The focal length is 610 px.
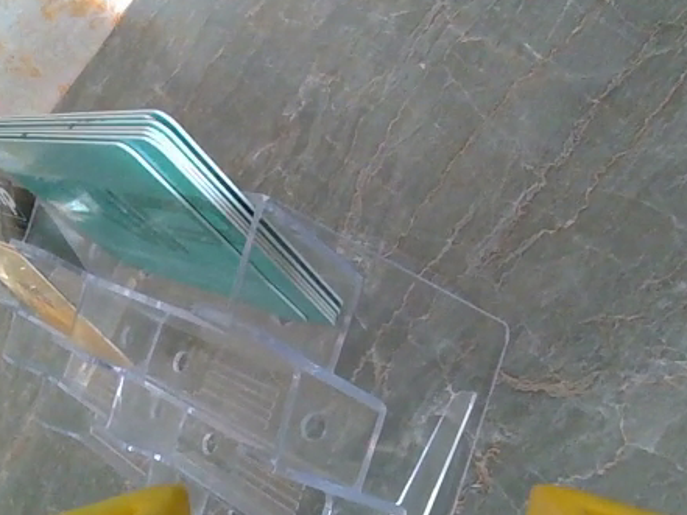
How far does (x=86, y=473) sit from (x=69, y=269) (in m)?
0.147

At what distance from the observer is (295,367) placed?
0.210 meters

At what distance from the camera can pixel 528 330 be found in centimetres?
17.0

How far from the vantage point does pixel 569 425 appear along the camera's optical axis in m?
0.154

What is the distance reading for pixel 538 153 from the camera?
18.7 cm

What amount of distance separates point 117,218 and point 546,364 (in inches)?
4.55

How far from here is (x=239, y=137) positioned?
0.293m

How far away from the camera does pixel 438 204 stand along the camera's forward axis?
0.672 feet

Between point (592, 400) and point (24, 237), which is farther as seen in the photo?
point (24, 237)

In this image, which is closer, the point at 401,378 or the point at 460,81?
the point at 401,378

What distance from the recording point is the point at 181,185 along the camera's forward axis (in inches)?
3.98

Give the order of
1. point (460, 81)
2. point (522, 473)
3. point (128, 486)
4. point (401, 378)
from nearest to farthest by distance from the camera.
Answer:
point (522, 473), point (401, 378), point (460, 81), point (128, 486)

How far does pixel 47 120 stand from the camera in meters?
0.122

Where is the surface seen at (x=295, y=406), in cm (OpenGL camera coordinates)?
(-1.7, -5.2, -20.9)

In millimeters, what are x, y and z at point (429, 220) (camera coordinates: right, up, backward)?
(29, 12, -205)

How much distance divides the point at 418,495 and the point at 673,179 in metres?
0.113

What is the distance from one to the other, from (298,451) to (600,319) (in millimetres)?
109

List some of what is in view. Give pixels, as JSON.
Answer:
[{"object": "clear rack", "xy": [320, 431]}]
